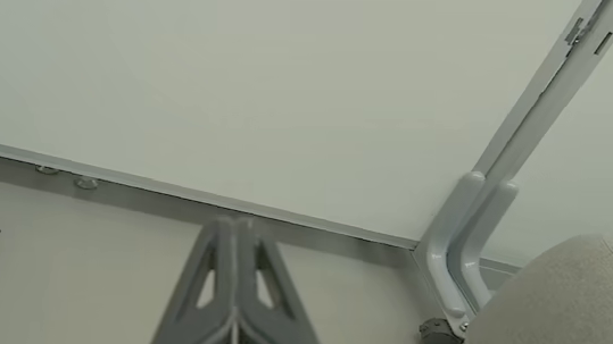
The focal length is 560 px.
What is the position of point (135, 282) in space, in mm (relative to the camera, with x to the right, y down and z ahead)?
(-237, 155, 750)

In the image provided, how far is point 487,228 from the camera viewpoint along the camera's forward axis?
0.991 meters

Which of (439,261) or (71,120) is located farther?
(439,261)

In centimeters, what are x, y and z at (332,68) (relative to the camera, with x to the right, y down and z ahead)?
(3.4, -14.2, 79.8)

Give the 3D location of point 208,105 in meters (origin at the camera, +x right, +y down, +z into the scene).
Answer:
(-0.137, -0.095, 0.786)

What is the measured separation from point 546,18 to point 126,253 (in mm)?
671

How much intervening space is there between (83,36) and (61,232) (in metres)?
0.281

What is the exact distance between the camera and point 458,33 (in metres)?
0.809

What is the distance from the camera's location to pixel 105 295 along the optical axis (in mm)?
709

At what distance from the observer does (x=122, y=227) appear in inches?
32.84

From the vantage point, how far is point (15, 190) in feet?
2.637

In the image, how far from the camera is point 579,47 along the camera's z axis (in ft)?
2.833

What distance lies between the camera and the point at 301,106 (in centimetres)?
81.7

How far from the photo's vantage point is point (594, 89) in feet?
2.952

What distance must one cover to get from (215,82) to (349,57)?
0.186 meters

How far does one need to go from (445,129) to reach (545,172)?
0.203 m

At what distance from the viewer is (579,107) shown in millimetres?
913

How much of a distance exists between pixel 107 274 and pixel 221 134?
25.9cm

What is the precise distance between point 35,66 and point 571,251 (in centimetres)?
69.3
